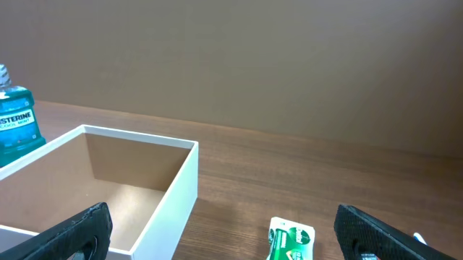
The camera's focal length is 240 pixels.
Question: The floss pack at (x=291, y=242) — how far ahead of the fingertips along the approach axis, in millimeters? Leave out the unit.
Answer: 124

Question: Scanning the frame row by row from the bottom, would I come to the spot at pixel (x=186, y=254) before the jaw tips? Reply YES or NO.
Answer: YES

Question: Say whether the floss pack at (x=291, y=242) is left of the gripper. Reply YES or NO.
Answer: NO

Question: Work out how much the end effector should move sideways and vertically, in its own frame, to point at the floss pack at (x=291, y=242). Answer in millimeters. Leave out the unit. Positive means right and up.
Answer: (72, -165)

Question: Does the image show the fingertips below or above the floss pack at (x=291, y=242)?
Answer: above

